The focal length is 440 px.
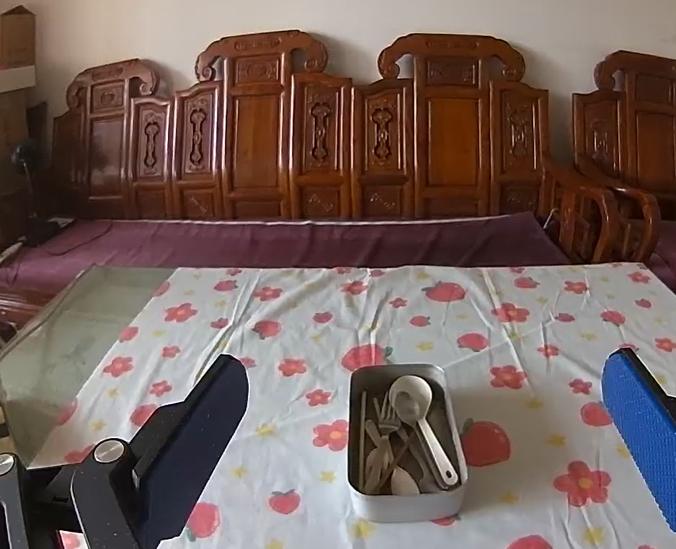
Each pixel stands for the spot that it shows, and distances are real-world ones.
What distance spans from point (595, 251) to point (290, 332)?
0.769 m

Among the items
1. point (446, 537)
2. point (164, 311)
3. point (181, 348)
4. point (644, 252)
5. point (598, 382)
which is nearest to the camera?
point (446, 537)

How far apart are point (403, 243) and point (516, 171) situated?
512 mm

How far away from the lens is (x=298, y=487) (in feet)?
1.534

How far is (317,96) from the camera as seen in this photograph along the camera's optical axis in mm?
1477

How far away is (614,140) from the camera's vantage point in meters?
1.339

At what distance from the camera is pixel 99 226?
5.278ft

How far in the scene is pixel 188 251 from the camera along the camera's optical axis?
1.357 metres

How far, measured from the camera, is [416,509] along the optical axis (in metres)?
0.397

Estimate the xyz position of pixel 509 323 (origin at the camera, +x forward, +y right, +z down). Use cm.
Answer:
(72.0, 29.2, 8.8)

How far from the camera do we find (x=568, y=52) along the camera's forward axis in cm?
130.5

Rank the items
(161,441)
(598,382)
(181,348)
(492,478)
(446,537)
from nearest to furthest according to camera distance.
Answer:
1. (161,441)
2. (446,537)
3. (492,478)
4. (598,382)
5. (181,348)

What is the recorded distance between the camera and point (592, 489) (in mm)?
400

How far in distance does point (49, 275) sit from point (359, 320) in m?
1.096

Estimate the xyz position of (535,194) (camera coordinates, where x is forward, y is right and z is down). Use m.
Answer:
(1.430, 0.688, -0.279)

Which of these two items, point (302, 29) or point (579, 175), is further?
point (302, 29)

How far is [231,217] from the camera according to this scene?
5.317 feet

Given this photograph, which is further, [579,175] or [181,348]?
[579,175]

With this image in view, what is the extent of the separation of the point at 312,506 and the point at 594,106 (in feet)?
5.105

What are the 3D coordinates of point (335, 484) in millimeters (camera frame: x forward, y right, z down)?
(468, -12, 239)

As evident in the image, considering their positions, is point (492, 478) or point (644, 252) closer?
point (492, 478)

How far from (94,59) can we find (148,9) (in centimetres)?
34.8

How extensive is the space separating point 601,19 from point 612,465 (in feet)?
5.122
